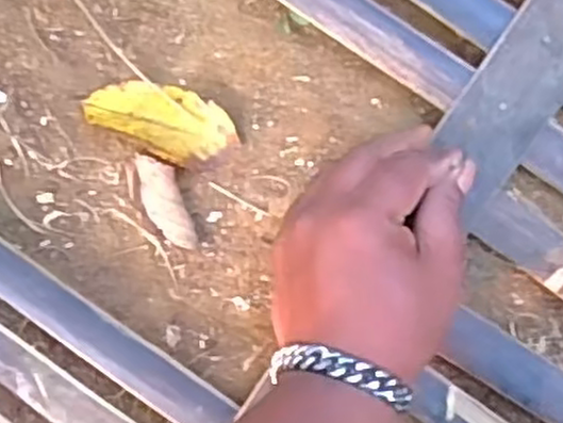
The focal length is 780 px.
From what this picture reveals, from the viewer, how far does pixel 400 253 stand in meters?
0.346

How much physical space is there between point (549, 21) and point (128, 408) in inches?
12.01

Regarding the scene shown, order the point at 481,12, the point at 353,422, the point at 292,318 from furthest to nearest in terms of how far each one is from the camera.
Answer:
the point at 481,12, the point at 292,318, the point at 353,422

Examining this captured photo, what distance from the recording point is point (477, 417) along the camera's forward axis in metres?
0.418

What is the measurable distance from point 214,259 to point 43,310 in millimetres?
101

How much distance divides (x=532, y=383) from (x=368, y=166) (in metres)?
0.151

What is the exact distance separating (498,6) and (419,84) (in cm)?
5.6

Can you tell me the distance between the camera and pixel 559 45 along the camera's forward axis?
1.310 feet

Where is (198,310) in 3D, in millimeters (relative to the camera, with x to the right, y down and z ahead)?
(-47, 57, 441)

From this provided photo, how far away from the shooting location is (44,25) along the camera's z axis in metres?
0.451

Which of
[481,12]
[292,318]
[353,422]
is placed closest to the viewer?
[353,422]

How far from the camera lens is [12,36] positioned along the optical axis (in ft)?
1.486

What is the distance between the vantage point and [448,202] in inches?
14.87

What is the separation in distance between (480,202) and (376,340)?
0.107 meters

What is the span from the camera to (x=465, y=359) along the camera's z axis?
420 millimetres

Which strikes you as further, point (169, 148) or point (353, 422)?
point (169, 148)

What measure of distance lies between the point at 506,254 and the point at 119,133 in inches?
8.73

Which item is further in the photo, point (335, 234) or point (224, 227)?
point (224, 227)

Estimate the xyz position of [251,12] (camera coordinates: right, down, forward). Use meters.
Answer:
(-0.017, -0.111, 0.441)

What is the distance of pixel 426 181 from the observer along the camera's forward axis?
365 millimetres

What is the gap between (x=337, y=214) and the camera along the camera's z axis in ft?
1.142

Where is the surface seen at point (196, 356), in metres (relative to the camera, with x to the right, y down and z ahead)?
(-0.048, 0.082, 0.438)

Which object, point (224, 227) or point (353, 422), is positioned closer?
point (353, 422)
